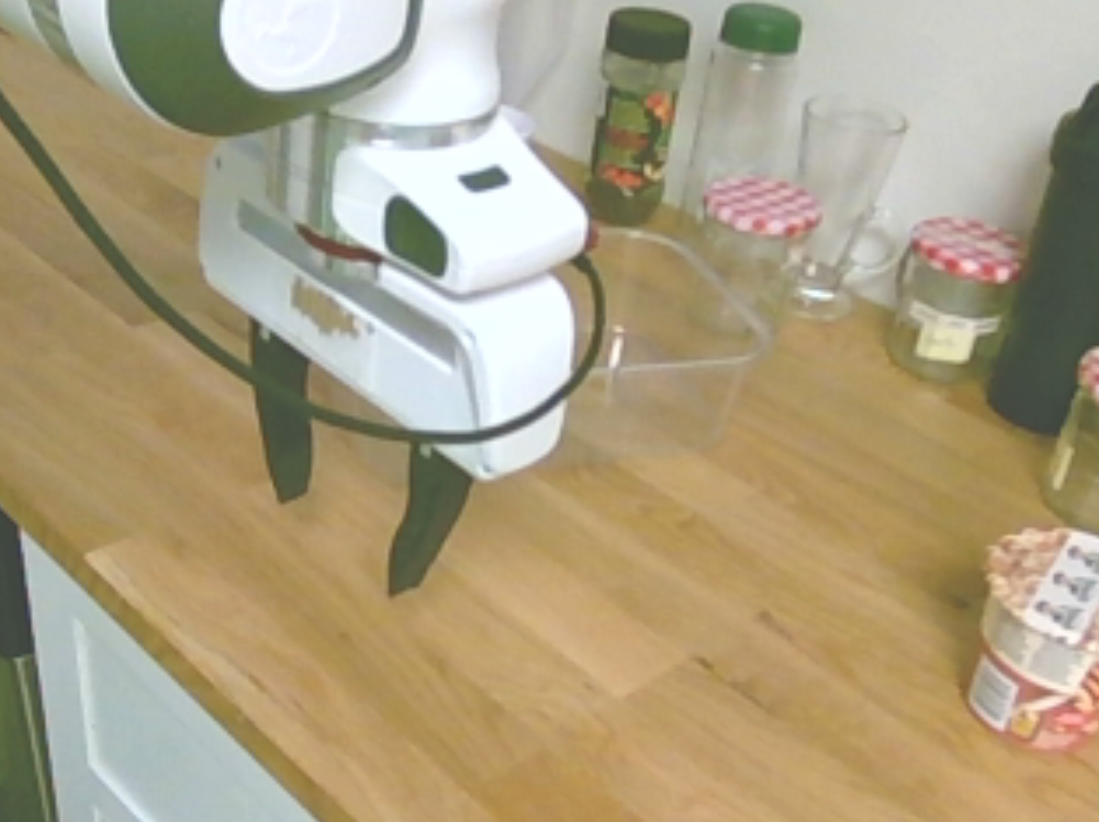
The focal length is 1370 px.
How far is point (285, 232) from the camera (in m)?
0.573
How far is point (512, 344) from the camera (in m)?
0.499
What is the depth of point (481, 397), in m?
0.509
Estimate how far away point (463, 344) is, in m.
0.511
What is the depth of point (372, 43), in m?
0.426
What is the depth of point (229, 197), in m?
0.589
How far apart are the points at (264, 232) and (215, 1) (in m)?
0.200
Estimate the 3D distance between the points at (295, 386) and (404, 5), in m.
0.229
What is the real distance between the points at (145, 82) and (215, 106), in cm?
2.1
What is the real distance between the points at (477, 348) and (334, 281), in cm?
9.4
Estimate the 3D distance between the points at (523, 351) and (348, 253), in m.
0.082
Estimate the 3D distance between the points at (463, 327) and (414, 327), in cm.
4.2
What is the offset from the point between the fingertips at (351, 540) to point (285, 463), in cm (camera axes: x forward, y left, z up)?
0.0, 3.2, 3.7
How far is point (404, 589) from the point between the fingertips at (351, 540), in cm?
4.9
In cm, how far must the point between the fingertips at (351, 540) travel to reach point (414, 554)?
6.0
